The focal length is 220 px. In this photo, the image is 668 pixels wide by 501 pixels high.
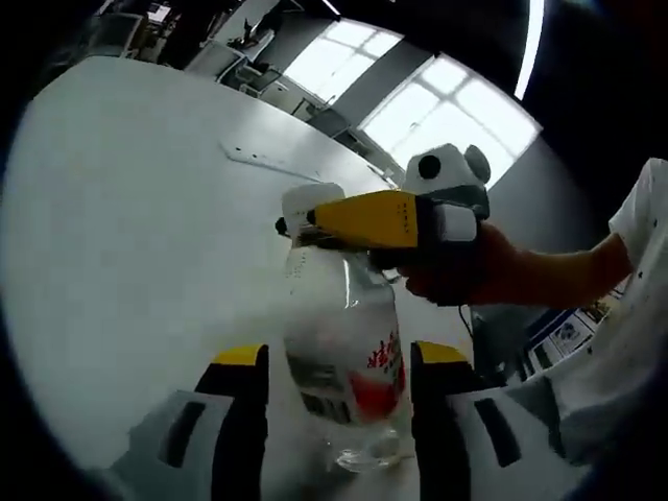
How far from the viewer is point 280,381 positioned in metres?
0.130

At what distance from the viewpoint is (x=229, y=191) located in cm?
23.0

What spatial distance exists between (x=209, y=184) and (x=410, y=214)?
22.3 cm

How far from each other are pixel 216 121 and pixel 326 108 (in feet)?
10.229

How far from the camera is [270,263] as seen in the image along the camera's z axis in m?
0.207

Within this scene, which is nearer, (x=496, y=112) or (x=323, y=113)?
(x=323, y=113)

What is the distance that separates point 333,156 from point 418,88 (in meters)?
2.527

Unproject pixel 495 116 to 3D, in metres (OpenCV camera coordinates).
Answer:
(1.887, -1.614, 1.807)

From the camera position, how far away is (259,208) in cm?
25.2

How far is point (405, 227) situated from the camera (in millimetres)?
93

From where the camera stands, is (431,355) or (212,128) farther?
(212,128)

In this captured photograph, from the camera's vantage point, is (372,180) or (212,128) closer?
(212,128)

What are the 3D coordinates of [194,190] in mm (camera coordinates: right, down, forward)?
(-152, -61, 189)

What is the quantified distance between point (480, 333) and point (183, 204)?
2.473m

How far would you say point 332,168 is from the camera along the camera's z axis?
65.4cm

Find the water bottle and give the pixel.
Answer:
[350, 356]

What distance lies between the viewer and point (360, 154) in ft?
8.282

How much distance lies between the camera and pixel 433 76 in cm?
209.4
